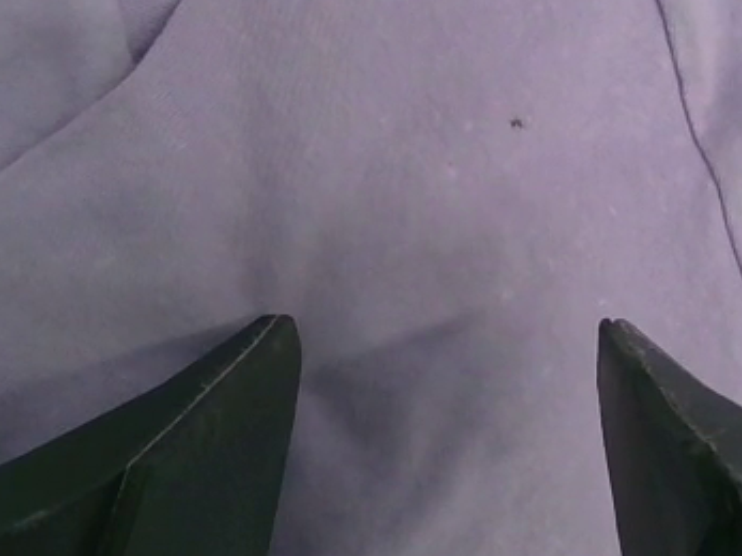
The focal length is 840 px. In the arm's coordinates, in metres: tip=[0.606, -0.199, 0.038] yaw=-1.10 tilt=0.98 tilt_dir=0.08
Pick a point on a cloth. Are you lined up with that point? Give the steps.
Cloth: pixel (426, 41)
Where the gripper would land if lowered vertically: (412, 326)
Gap right in the picture ≈ -0.001 m
Gap up in the picture ≈ 0.054 m
Picture right, in the arm's axes = (cos(yaw), sin(yaw)) = (cos(-1.10), sin(-1.10)) = (0.454, -0.891)
Picture up, in the arm's axes = (-sin(yaw), cos(yaw)) = (0.891, 0.454)
Move = gap right · picture right + gap up · picture up = -0.001 · (0.454, -0.891) + 0.054 · (0.891, 0.454) = (0.048, 0.025) m
Target = tip + move = (0.606, -0.199) + (0.048, 0.025) = (0.654, -0.174) m
Distance to move = √(0.048² + 0.025²) = 0.054 m
Lined up (within 0.02 m)? 0.054 ≥ 0.02, so no
